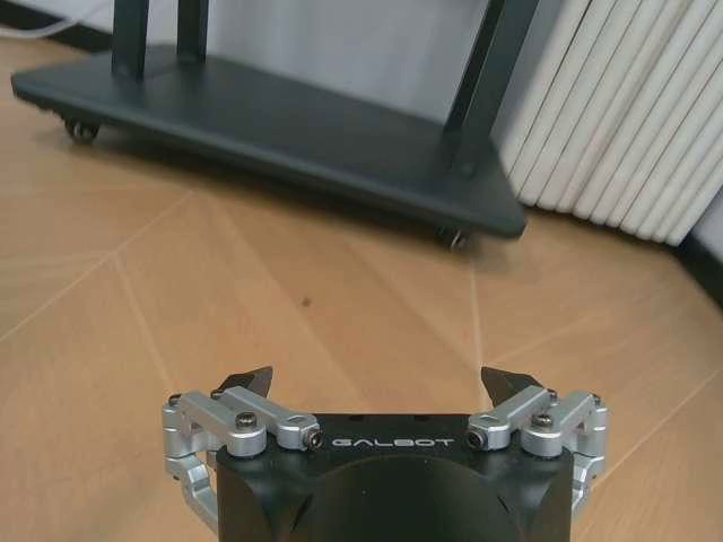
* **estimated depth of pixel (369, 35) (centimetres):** 88.2
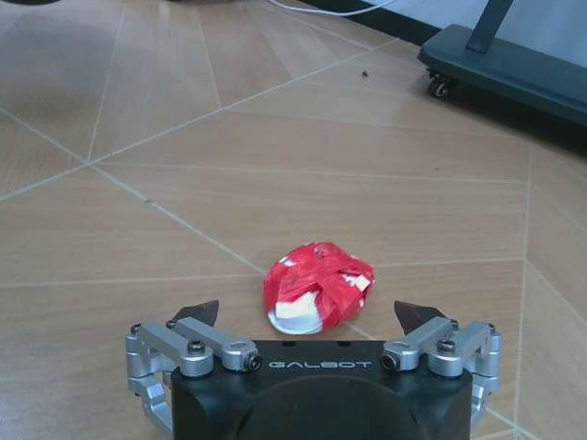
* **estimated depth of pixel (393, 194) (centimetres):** 43.0
